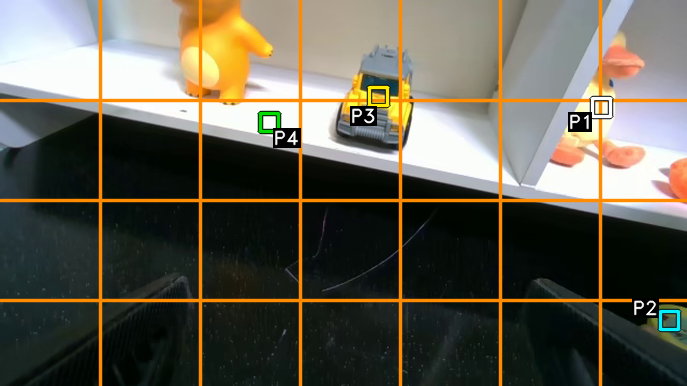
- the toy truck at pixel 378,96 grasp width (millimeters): 53
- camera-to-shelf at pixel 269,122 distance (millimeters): 322
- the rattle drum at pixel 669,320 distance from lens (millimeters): 298
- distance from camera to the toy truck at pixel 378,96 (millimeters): 284
